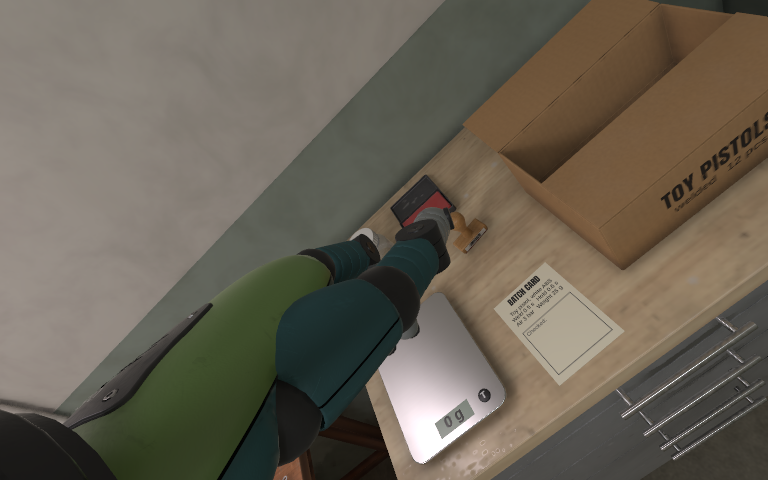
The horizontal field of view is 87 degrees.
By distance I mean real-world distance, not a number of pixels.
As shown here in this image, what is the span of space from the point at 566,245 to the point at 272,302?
58.3 centimetres

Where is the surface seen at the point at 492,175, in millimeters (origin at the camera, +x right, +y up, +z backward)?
(206, 123, -772)

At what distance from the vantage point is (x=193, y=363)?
0.083 metres

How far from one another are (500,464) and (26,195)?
868 mm

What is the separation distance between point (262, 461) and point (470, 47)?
2.825 ft

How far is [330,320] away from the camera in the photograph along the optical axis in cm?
10.3

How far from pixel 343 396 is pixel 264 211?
0.807 meters

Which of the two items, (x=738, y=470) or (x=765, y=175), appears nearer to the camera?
(x=765, y=175)

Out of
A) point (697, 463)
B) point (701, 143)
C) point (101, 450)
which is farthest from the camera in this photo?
point (697, 463)

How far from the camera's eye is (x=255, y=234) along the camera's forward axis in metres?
0.887

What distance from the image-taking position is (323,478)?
162.5 cm

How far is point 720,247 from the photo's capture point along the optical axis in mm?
480

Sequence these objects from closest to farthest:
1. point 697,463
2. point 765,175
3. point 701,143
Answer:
point 701,143
point 765,175
point 697,463

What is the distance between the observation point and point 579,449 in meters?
0.695

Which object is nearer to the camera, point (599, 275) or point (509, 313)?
point (599, 275)

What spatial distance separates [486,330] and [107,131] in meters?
0.702

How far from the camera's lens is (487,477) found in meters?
0.540

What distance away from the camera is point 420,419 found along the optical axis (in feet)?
1.957

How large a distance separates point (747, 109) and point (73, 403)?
138.3 centimetres

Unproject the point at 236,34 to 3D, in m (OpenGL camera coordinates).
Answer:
(-0.241, 0.336, -0.664)

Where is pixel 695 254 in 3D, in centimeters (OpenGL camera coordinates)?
(37.8, -1.8, -49.3)

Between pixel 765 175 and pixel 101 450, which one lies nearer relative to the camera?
pixel 101 450

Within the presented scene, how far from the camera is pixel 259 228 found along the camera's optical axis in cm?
88.1
